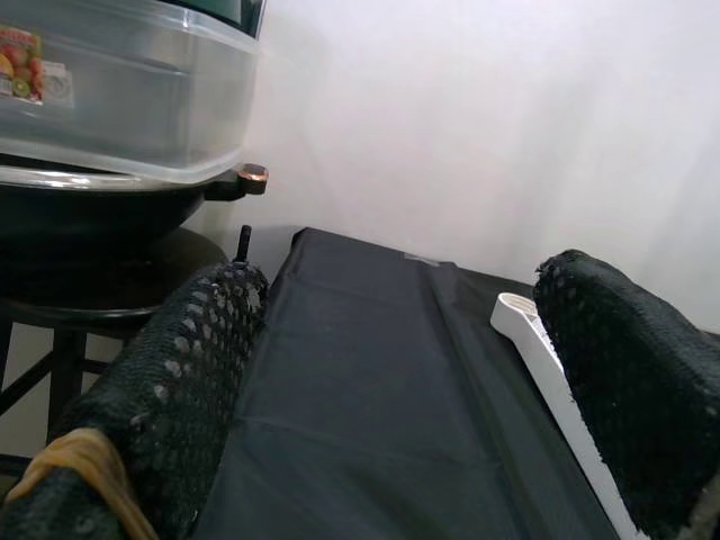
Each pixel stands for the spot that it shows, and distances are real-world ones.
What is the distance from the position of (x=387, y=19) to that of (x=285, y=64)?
0.15m

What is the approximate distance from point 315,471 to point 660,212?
0.73m

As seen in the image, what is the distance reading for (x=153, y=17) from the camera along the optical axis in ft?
1.26

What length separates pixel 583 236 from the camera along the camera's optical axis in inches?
29.18

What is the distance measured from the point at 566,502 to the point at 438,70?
56.9 centimetres

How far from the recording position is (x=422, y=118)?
0.68 m

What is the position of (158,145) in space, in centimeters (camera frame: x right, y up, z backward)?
(-19.2, 11.4, -43.9)

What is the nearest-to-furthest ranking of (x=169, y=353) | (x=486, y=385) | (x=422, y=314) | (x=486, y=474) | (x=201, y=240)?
(x=169, y=353) < (x=486, y=474) < (x=486, y=385) < (x=422, y=314) < (x=201, y=240)

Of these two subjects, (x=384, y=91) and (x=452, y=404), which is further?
(x=384, y=91)

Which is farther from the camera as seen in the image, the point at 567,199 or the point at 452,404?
the point at 567,199

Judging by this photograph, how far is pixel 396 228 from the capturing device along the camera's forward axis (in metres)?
0.74

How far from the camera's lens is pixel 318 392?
0.32 metres

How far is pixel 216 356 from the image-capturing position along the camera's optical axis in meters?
0.07

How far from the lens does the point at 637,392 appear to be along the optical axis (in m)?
0.07

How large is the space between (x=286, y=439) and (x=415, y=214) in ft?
1.70

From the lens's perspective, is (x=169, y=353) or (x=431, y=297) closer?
(x=169, y=353)

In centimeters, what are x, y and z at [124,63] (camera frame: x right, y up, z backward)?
(-20.5, 17.6, -40.0)

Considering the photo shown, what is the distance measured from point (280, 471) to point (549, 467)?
6.93 inches

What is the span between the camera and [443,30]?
632 mm

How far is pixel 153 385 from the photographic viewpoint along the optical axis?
6.0 cm

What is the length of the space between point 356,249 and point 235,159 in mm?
215

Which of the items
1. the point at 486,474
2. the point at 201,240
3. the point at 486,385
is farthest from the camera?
the point at 201,240

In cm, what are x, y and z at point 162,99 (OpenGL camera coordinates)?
(-18.0, 15.2, -42.1)
